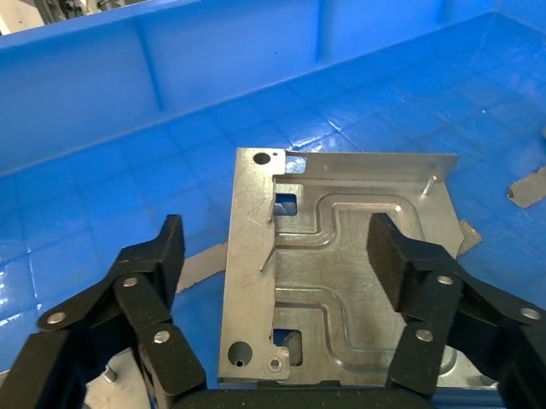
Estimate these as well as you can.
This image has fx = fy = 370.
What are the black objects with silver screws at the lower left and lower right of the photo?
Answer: They are the fingers of a gripper.
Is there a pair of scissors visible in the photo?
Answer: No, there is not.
Calculate the distance from the point at (49, 285) to the spot at pixel (331, 282). (Unit: inches) Round it. Reply in plain English.
Answer: Roughly 8 in.
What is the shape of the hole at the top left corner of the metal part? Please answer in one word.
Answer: Round
Looking at this photo, what's the depth of the point at (314, 371) (inches)? Round it. Reply in plain English.
Answer: Roughly 8 in from the viewpoint.
